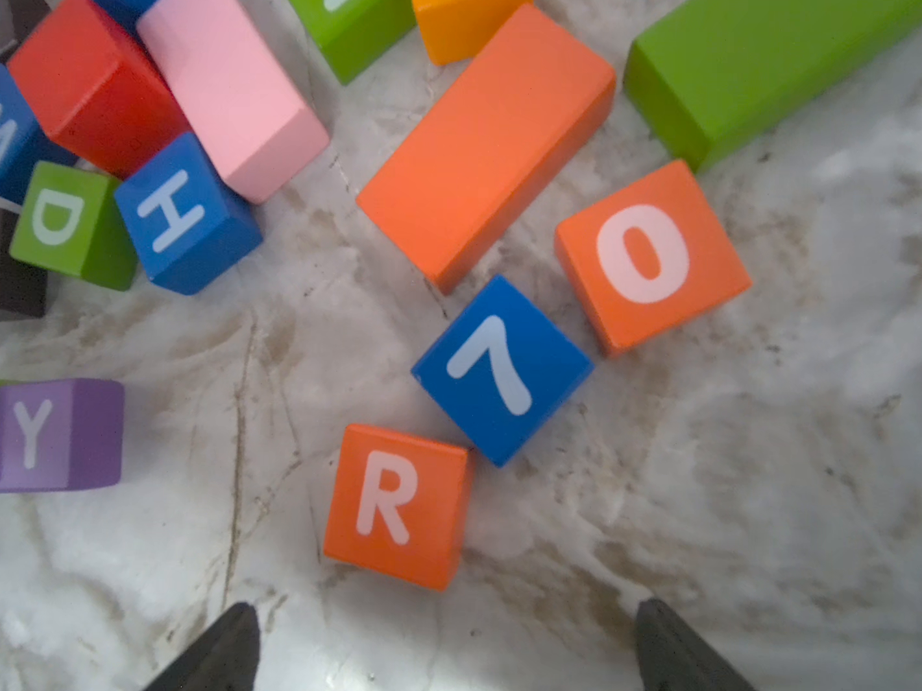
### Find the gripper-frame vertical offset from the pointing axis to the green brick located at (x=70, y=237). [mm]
Up by 66 millimeters.

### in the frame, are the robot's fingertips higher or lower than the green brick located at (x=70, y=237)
Lower.

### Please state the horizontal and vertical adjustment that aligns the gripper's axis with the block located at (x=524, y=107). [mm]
Right by 16 millimeters, then up by 95 millimeters.

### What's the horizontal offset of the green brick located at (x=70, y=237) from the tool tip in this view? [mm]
Left by 109 millimeters.

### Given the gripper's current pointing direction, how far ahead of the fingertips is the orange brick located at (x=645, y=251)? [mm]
29 millimeters.

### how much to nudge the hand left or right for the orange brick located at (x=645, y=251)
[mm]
Right by 40 millimeters.

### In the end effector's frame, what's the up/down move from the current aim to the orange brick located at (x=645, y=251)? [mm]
Up by 69 millimeters.

